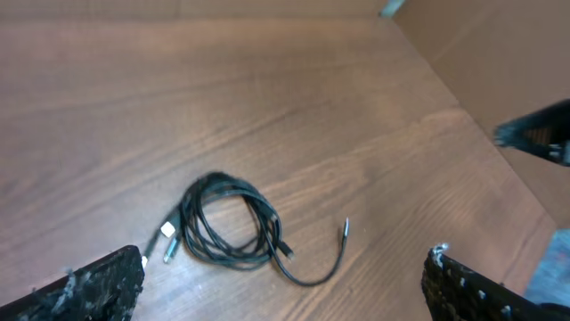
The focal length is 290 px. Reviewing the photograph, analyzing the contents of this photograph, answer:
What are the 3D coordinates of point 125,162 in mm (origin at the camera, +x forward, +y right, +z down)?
(385, -215, 2)

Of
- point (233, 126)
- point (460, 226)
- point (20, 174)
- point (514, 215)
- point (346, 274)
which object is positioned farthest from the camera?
point (514, 215)

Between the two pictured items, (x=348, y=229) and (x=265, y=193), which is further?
(x=348, y=229)

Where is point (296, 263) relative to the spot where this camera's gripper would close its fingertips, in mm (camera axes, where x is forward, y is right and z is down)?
(327, 16, 115)

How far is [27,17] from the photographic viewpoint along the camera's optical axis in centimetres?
41.7

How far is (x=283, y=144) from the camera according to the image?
1.690 feet

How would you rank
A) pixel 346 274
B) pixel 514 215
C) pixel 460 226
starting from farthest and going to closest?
pixel 514 215 > pixel 460 226 > pixel 346 274

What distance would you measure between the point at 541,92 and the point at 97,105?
1.01 metres

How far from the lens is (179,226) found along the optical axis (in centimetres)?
37.2

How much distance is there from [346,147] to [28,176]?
0.49m

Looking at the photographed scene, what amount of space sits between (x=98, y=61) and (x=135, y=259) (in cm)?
45.9

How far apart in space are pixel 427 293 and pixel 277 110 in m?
0.48

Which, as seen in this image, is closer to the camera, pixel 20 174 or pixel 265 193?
pixel 20 174

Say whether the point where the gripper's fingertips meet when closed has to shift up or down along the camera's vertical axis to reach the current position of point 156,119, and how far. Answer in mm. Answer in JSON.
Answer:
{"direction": "up", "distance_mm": 97}

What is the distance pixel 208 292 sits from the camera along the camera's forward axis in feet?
1.17

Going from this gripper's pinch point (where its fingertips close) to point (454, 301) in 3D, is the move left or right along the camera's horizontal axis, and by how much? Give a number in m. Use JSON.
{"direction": "right", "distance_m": 0.047}

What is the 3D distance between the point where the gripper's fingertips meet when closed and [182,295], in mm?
303

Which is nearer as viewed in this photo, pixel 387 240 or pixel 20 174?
pixel 20 174

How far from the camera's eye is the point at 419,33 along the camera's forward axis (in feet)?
3.08

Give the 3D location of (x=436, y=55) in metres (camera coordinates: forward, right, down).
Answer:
(0.918, 0.482, -0.337)

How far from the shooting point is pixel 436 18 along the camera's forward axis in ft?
2.91

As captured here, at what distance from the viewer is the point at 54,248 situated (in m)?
0.31

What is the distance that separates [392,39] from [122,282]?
994mm

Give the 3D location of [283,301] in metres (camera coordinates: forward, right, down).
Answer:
(0.389, -0.003, 0.189)

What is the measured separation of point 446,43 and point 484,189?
46.4cm

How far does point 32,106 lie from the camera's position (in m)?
0.37

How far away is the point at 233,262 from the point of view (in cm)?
37.8
